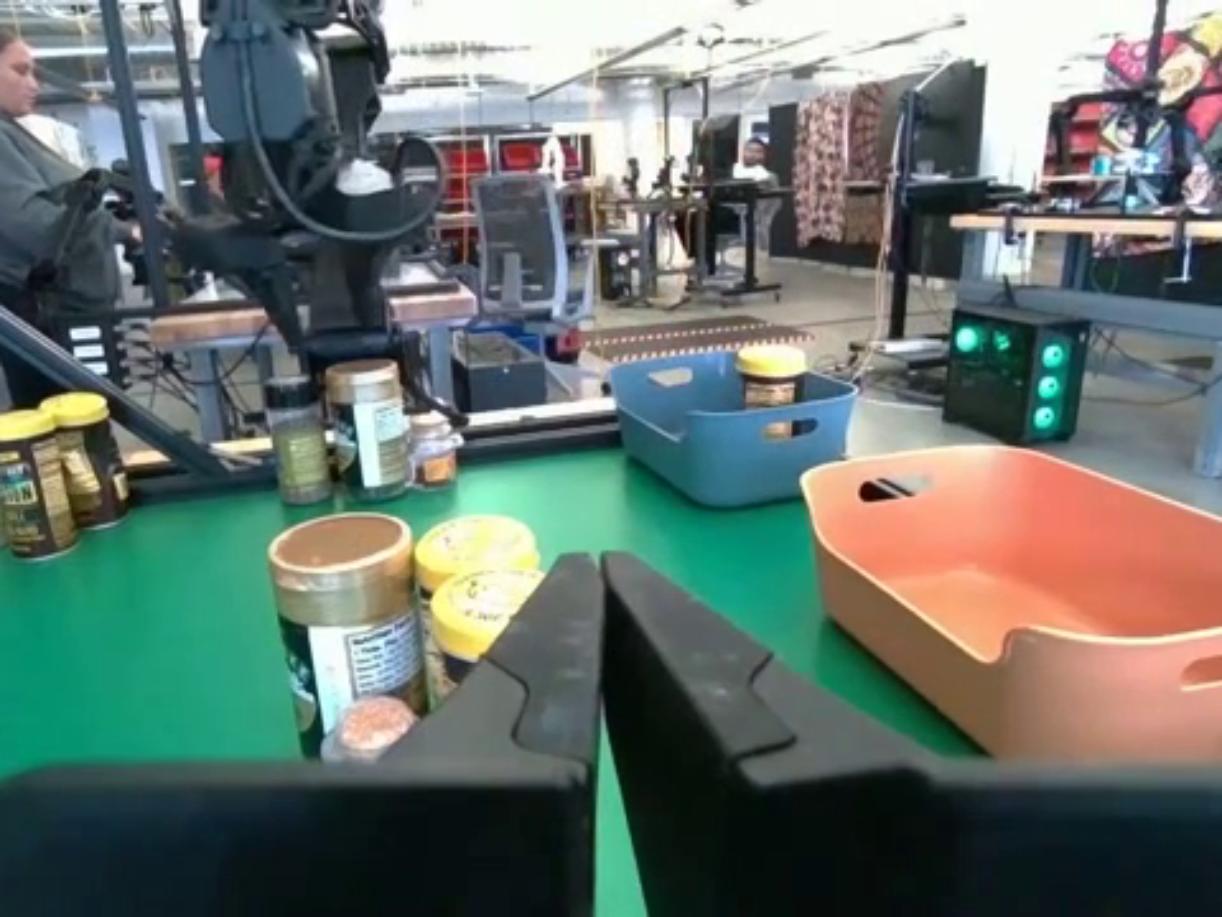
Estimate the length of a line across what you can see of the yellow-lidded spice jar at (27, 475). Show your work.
Actual size ≈ 11.7 cm
Edges: (13, 411), (45, 555)
Apparent size = √((45 − 13)² + (555 − 411)²) = 148 px
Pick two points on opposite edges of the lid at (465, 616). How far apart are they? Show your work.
Actual size ≈ 3.6 cm
Edges: (441, 648), (500, 572)
Apparent size = √((500 − 441)² + (648 − 572)²) = 96 px
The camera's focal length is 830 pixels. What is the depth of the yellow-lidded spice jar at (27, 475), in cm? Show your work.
Depth = focal length × actual size / apparent size = 830 × 11.7 / 148 = 65.6 cm
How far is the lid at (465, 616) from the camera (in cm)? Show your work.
Depth = focal length × actual size / apparent size = 830 × 3.6 / 96 = 31.1 cm
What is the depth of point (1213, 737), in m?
0.32
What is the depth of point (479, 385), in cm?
282.9
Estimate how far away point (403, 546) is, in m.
0.34
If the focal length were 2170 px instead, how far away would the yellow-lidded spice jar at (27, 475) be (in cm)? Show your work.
Depth = focal length × actual size / apparent size = 2170 × 11.7 / 148 = 171.5 cm
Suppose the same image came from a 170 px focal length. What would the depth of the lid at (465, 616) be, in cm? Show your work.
Depth = focal length × actual size / apparent size = 170 × 3.6 / 96 = 6.4 cm
